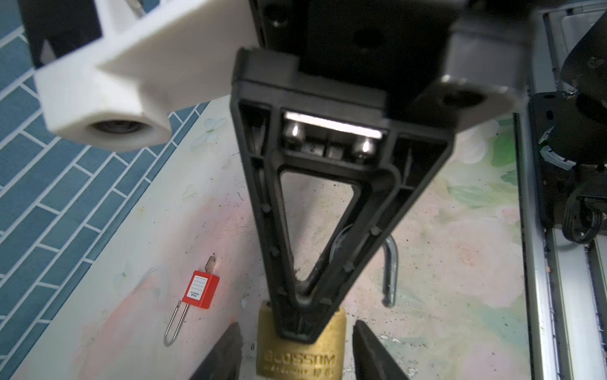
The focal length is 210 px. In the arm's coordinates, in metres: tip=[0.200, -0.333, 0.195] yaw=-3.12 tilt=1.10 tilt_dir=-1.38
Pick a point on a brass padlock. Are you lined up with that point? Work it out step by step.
Brass padlock: pixel (302, 362)
Spot straight below the gripper: (293, 331)
Gap right in the picture ≈ 0.004 m
Gap up in the picture ≈ -0.010 m
Picture right, in the arm's axes = (cos(yaw), sin(yaw)) = (cos(-3.12), sin(-3.12)) = (-1.000, -0.022)
Picture up, in the arm's axes = (-sin(yaw), cos(yaw)) = (0.022, -1.000)
Move = gap right · picture right + gap up · picture up = 0.004 · (-1.000, -0.022) + (-0.010) · (0.022, -1.000) = (-0.004, 0.010) m
New position = tip + move = (0.200, -0.333) + (-0.004, 0.010) = (0.196, -0.323) m
Distance to move = √((-0.004)² + 0.010²) = 0.011 m
Lined up (within 0.02 m)? 0.011 < 0.02, so yes
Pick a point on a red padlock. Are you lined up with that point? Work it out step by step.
Red padlock: pixel (201, 289)
Spot straight below the gripper: (293, 331)
Gap right in the picture ≈ -0.200 m
Gap up in the picture ≈ 0.078 m
Picture right, in the arm's axes = (cos(yaw), sin(yaw)) = (cos(-3.12), sin(-3.12)) = (-1.000, -0.022)
Picture up, in the arm's axes = (-sin(yaw), cos(yaw)) = (0.022, -1.000)
Move = gap right · picture right + gap up · picture up = -0.200 · (-1.000, -0.022) + 0.078 · (0.022, -1.000) = (0.202, -0.074) m
New position = tip + move = (0.200, -0.333) + (0.202, -0.074) = (0.402, -0.407) m
Distance to move = √(0.202² + (-0.074)²) = 0.215 m
Lined up (within 0.02 m)? 0.215 ≥ 0.02, so no
